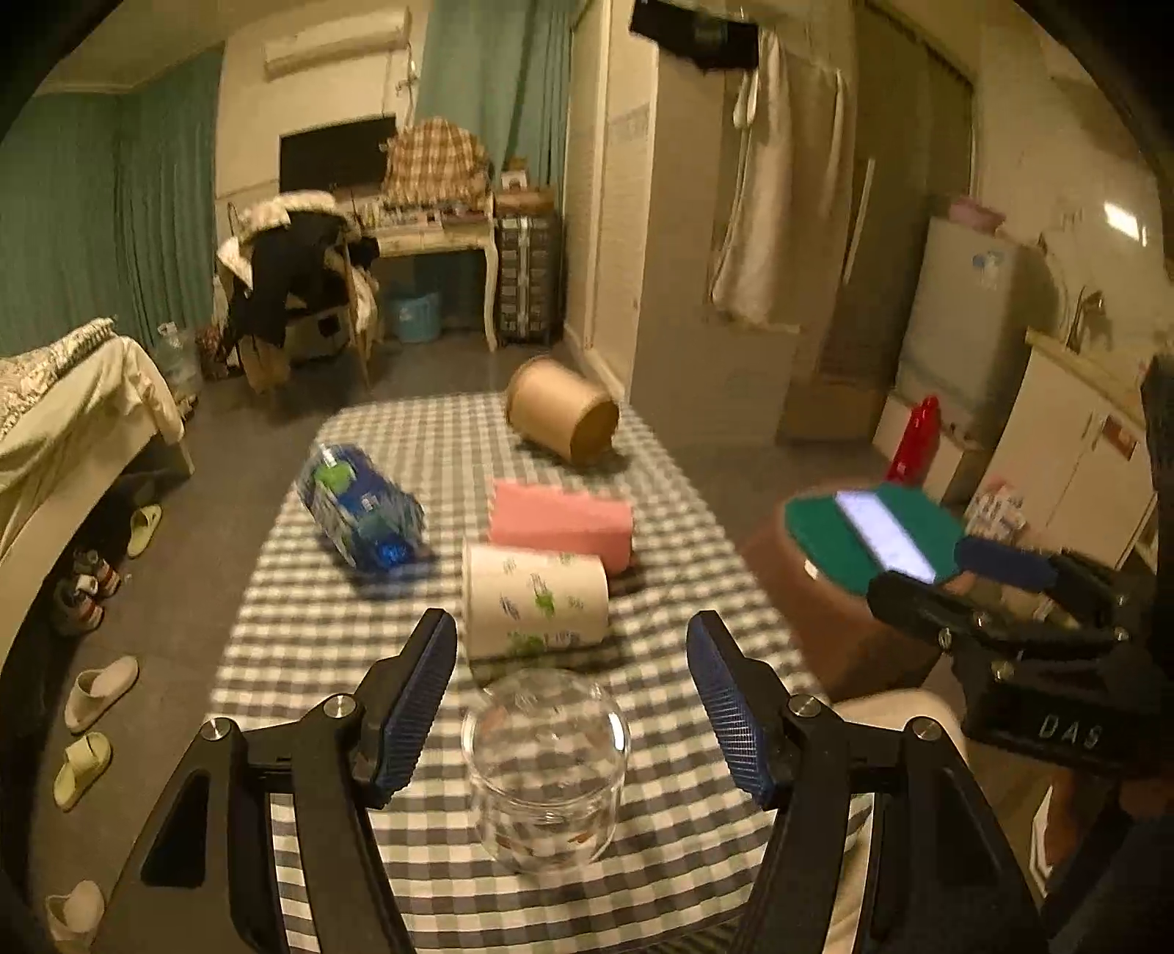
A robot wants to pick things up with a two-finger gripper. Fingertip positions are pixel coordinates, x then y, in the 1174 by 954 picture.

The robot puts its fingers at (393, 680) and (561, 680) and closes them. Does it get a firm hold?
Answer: No

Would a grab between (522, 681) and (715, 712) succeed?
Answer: No

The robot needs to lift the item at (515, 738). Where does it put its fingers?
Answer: [[444, 773], [649, 778]]

